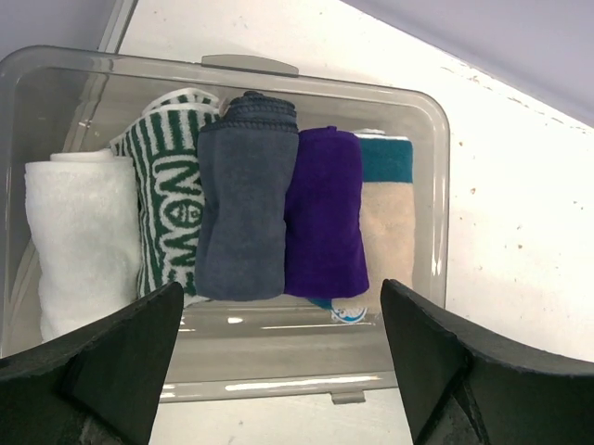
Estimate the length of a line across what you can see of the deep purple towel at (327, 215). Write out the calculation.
True size: about 15.3 cm
Endpoints: (327, 128), (327, 298)
Size in pixels = 298 - 128 = 170 px
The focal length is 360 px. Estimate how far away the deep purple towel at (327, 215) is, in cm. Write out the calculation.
Distance from the camera = focal length * true size / size in pixels = 360 * 15.3 / 170 = 32.4 cm
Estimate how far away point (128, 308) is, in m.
0.108
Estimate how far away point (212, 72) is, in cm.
33.0
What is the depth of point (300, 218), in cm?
31.6
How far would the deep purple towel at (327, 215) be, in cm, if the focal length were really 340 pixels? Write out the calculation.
Distance from the camera = focal length * true size / size in pixels = 340 * 15.3 / 170 = 30.6 cm
